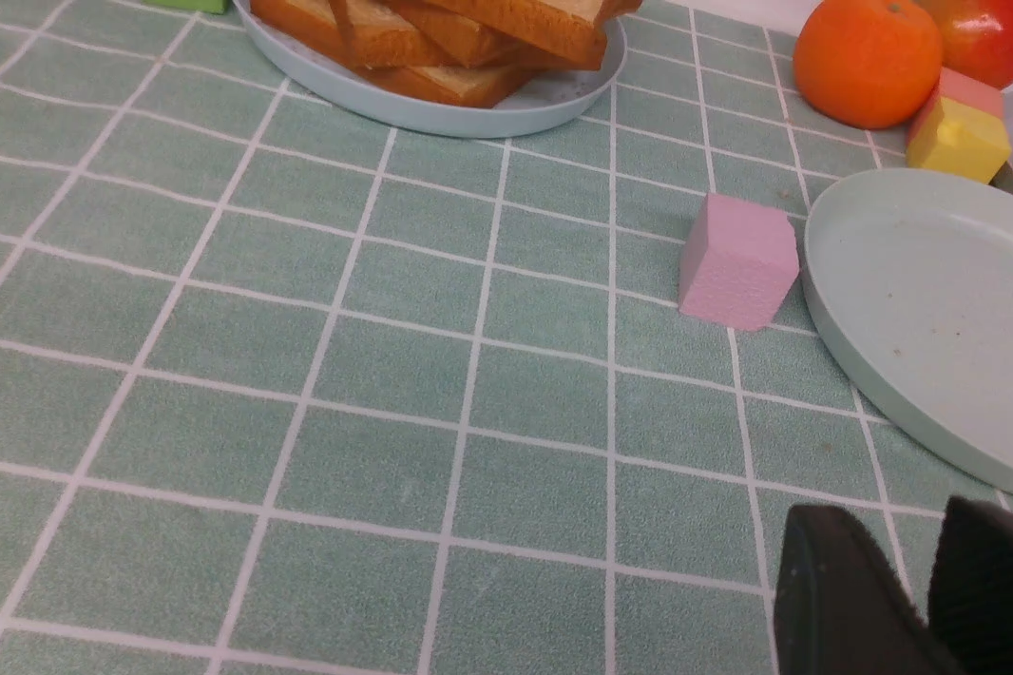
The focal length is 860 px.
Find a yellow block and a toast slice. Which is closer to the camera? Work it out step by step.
Yellow block: at (962, 144), depth: about 40.7 cm
Toast slice: at (455, 86), depth: about 35.1 cm
Depths: 35.1 < 40.7
Closer to the camera: toast slice
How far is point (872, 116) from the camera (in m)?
0.44
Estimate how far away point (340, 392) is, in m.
0.24
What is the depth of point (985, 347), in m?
0.34
